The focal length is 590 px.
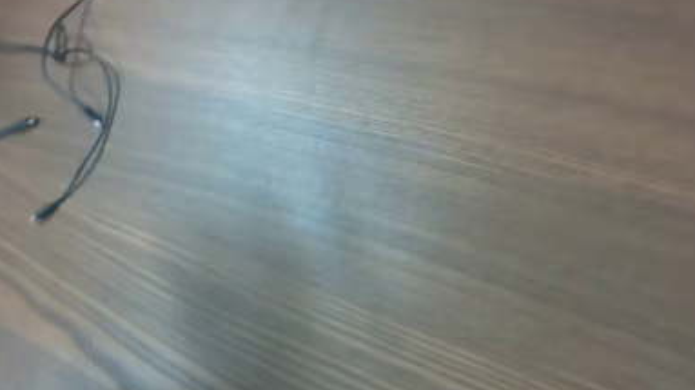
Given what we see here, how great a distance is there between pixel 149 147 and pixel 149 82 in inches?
2.56

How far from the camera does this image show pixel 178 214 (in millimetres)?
497

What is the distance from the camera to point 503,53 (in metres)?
0.431

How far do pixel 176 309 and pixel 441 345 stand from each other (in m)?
0.220

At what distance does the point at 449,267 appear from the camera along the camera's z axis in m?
0.405

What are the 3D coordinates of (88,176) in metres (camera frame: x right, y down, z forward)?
(-0.246, -0.017, 0.545)

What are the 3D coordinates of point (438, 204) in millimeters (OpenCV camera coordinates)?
(63, 7, 420)

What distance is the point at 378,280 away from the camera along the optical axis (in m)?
0.420

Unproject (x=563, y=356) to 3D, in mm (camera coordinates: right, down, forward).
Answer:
(134, 101, 366)

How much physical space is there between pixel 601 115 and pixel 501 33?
0.092 m

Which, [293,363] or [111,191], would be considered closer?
[293,363]

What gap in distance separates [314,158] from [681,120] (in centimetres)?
24.7

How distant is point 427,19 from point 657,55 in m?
0.159

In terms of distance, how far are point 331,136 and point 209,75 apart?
0.138 meters

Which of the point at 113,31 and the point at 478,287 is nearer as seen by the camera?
the point at 478,287

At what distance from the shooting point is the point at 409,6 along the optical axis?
18.43 inches

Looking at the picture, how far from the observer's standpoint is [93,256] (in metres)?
0.519

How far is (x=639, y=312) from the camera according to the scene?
14.11 inches

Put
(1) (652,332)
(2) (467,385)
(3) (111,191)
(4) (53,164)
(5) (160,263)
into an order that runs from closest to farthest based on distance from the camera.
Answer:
(1) (652,332) → (2) (467,385) → (5) (160,263) → (3) (111,191) → (4) (53,164)

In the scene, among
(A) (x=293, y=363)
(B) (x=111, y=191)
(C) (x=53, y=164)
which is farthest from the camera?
(C) (x=53, y=164)

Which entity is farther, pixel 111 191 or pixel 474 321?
pixel 111 191

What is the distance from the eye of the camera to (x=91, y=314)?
0.504 m

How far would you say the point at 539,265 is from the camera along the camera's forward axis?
0.385 m
